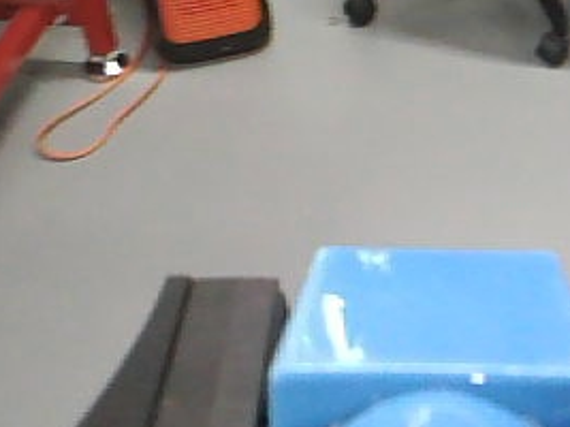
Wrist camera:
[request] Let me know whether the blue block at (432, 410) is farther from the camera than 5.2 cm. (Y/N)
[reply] Y
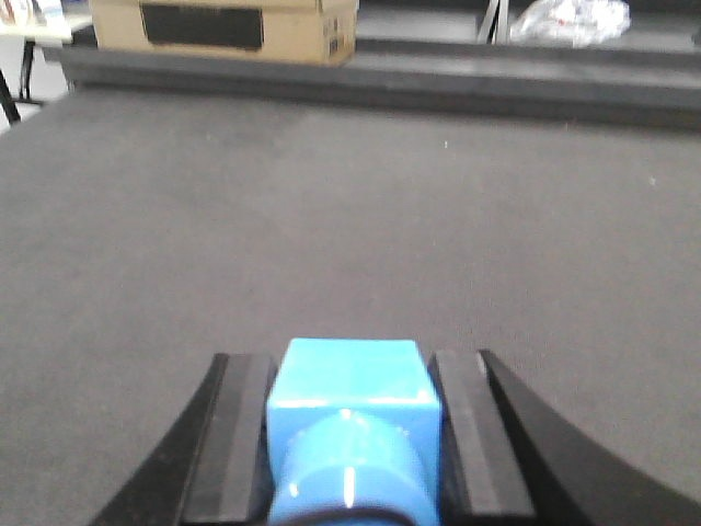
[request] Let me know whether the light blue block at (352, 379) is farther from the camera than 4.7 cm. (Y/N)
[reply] Y
